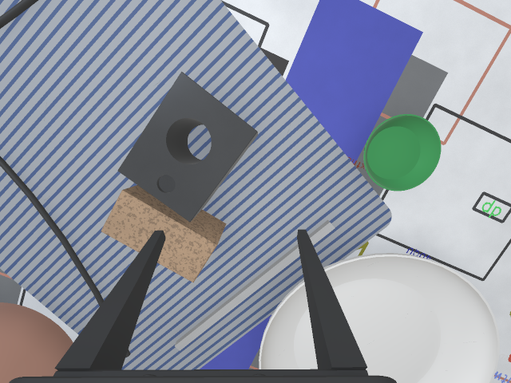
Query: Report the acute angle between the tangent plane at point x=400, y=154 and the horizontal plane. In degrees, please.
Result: 0°
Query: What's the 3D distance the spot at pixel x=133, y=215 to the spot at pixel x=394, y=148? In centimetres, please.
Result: 24.6 cm
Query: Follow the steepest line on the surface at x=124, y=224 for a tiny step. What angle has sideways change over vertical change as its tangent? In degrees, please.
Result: 90°
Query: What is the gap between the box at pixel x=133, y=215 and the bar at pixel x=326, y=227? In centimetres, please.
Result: 5.7 cm
